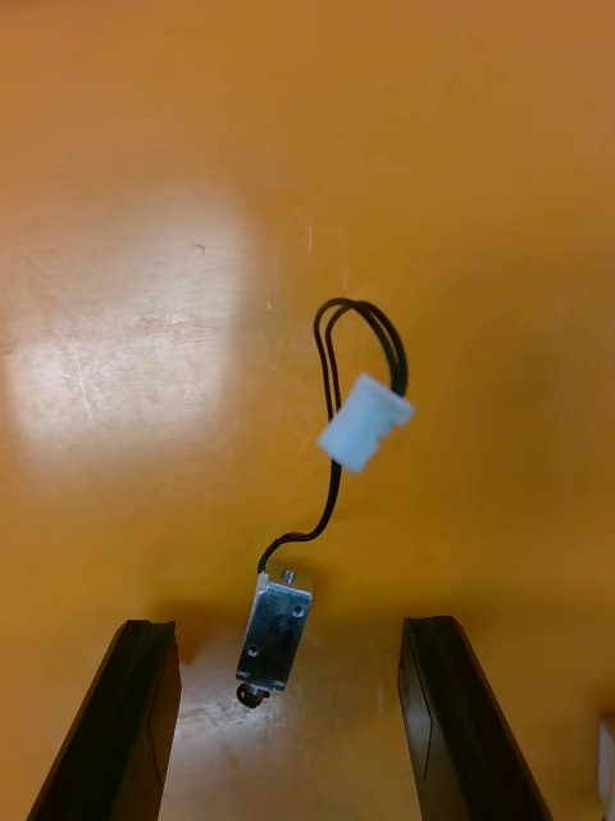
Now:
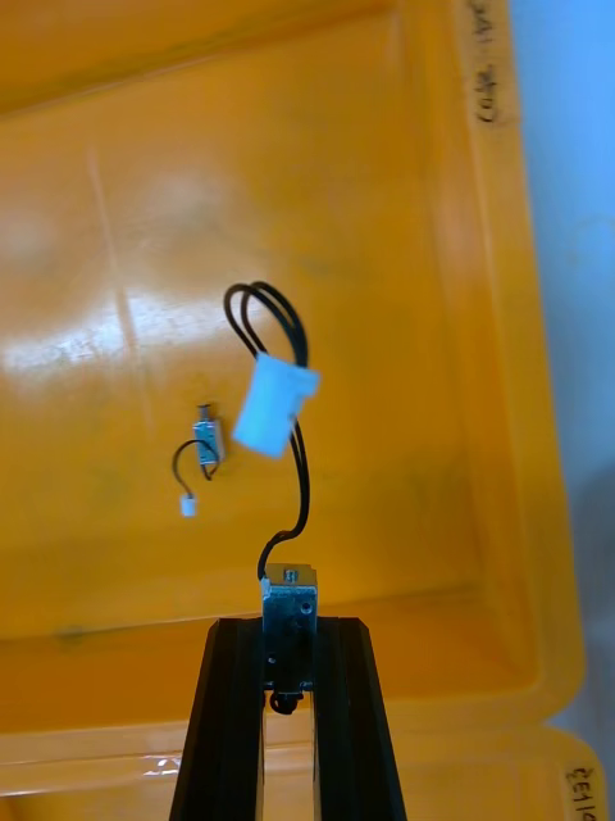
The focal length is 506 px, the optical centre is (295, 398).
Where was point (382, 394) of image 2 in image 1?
out of view
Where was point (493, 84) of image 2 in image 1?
out of view
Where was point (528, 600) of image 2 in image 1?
out of view
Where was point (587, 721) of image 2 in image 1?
out of view
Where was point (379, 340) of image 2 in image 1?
out of view
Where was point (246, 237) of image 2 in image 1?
out of view
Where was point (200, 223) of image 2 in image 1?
out of view
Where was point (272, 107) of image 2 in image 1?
out of view
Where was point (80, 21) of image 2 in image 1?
out of view
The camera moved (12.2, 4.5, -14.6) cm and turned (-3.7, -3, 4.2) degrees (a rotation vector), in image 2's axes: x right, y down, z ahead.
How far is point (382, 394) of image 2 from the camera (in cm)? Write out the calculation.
Same point in image 1: out of view, so can't triangulate
Estimated depth ≈ 24.0 cm
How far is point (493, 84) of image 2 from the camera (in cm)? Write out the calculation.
Same point in image 1: out of view, so can't triangulate
Estimated depth ≈ 15.5 cm
